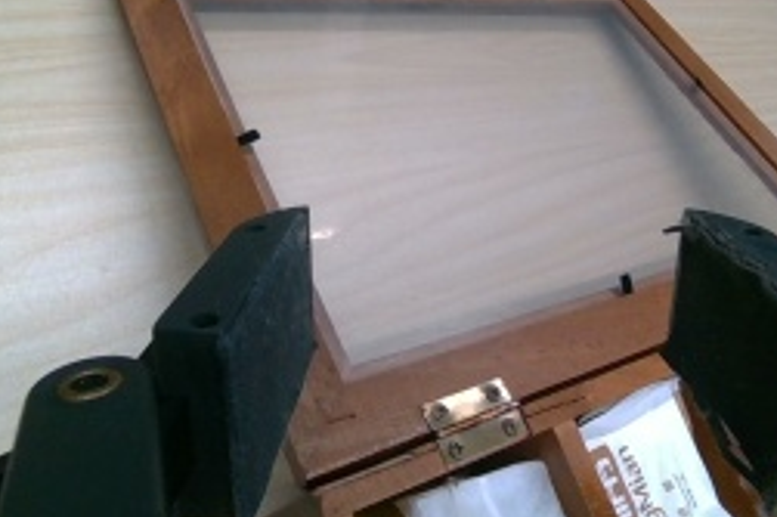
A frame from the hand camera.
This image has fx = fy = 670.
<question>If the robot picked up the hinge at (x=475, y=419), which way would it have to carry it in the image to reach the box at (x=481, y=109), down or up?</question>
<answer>up</answer>
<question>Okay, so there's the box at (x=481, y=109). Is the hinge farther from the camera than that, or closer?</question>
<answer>closer</answer>
